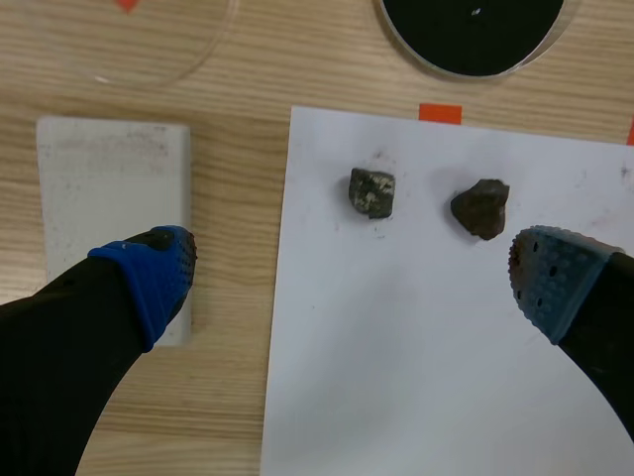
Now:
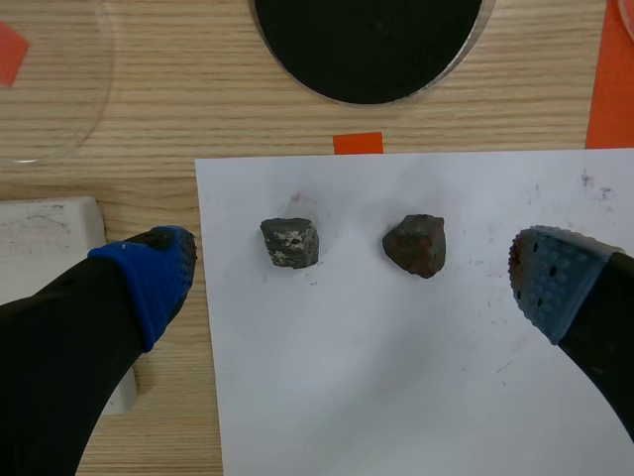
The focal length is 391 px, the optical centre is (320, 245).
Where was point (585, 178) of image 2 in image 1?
[624, 171]
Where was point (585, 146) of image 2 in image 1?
[627, 142]
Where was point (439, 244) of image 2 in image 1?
[504, 208]
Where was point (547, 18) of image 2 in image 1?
[611, 29]
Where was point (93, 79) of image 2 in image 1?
[210, 18]
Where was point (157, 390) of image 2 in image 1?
[209, 330]
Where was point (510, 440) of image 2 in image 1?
[532, 407]
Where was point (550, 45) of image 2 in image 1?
[610, 52]
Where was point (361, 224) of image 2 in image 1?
[431, 187]
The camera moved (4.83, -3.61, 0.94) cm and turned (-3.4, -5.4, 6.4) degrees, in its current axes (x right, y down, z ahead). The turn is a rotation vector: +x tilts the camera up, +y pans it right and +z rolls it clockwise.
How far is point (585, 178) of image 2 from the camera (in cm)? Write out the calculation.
Match in image 1: (624, 171)
Lens distortion: small
With the camera's turn undone = (624, 171) rotated by (3.4, 5.4, -6.4) degrees = (681, 100)
Shift in x = 681 − 585 = 96 px
Pixels from centre = 681 − 320 = 361 px
Depth = (focal length × move right − pixels from centre × move ahead) ÷ shift = (391 × 4.83 − 361 × 0.94) ÷ 96 = (1888.53 − 339.34) ÷ 96 = 1549.19 ÷ 96 = 16.1 cm
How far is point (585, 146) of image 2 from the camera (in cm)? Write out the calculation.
Match in image 1: (627, 142)
Lens distortion: small
With the camera's turn undone = (627, 142) rotated by (3.4, 5.4, -6.4) degrees = (682, 67)
Shift in x = 682 − 585 = 97 px
Pixels from centre = 682 − 320 = 362 px
Depth = (focal length × move right − pixels from centre × move ahead) ÷ shift = (391 × 4.83 − 362 × 0.94) ÷ 97 = (1888.53 − 340.28) ÷ 97 = 1548.25 ÷ 97 = 16.0 cm
